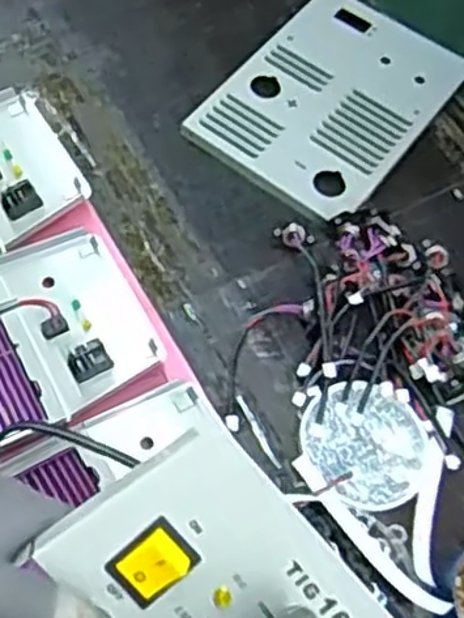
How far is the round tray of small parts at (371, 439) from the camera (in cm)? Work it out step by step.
Edge pixels: (299, 445), (430, 445)
Physical size ≈ 10.1 cm
Apparent size = 430 - 299 = 131 px
Focal length ≈ 830 px
Depth = focal length * physical size / apparent size = 830 * 10.1 / 131 = 64.0 cm
